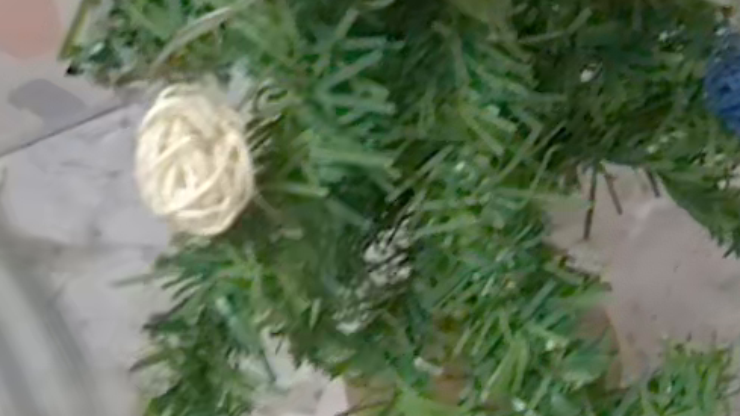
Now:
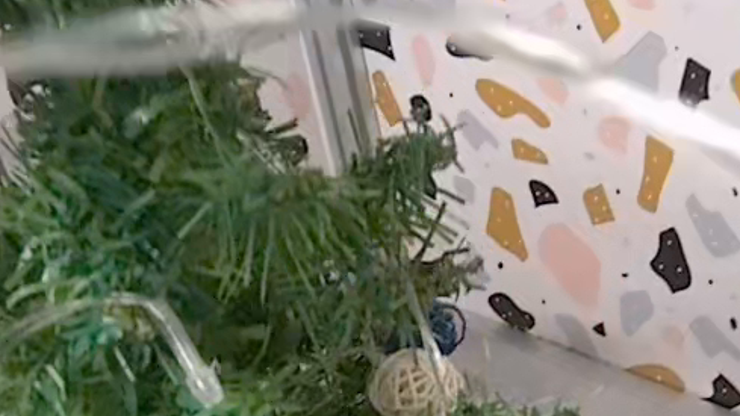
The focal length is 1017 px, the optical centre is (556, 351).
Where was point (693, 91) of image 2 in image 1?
out of view
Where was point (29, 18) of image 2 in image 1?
out of view
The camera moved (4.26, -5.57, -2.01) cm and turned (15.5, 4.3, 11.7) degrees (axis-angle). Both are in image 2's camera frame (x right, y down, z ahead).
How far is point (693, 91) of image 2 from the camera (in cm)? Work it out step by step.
In image 1: out of view, so can't triangulate
Depth by eye ≈ 60.7 cm
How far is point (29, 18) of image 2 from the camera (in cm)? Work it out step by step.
In image 1: out of view, so can't triangulate
Depth by eye ≈ 24.0 cm
